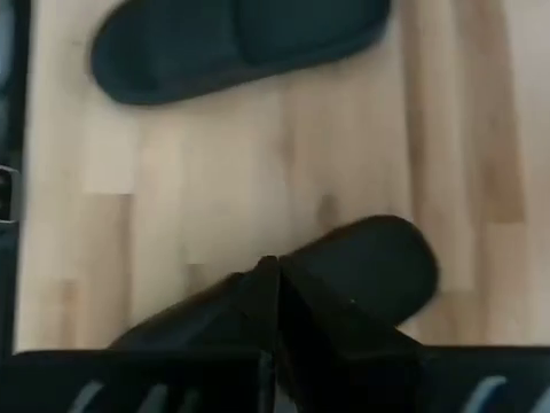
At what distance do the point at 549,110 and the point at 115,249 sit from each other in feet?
1.189

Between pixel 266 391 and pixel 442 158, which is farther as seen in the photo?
pixel 442 158

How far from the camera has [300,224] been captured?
0.962 feet

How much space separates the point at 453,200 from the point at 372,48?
13.8cm

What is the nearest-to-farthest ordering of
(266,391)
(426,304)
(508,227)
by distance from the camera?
(266,391), (426,304), (508,227)

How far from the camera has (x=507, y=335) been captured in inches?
11.41

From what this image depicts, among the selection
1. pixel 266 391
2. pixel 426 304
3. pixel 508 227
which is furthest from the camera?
pixel 508 227

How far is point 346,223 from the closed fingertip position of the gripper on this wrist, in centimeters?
19.3

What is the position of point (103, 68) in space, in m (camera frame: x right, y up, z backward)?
(-0.137, 0.110, -0.284)

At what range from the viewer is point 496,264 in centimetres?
29.5

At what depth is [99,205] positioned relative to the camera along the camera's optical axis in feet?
0.948

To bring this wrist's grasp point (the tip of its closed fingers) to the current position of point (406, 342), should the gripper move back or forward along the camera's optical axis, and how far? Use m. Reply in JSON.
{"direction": "back", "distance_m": 0.045}

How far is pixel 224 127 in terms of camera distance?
0.300m

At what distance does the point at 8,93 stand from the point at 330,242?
0.302 metres

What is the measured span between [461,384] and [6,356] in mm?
347

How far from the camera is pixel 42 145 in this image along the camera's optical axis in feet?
0.972

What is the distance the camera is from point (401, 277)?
264 millimetres

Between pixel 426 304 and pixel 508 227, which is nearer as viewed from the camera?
pixel 426 304

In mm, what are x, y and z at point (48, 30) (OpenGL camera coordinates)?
(-199, 155, -309)

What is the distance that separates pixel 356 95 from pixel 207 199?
5.76 inches

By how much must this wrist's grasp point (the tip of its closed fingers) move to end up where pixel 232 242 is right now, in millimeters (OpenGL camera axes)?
(-36, -9, -180)

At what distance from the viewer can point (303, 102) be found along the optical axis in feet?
0.998

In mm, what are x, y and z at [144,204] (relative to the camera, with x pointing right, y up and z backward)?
(-105, 1, -290)

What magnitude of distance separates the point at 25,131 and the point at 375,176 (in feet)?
0.964

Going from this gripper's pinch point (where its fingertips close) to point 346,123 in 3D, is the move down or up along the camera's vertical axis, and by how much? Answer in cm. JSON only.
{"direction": "up", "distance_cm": 8.6}

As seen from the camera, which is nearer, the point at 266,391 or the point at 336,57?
the point at 266,391

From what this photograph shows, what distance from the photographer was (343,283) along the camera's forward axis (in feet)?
0.858
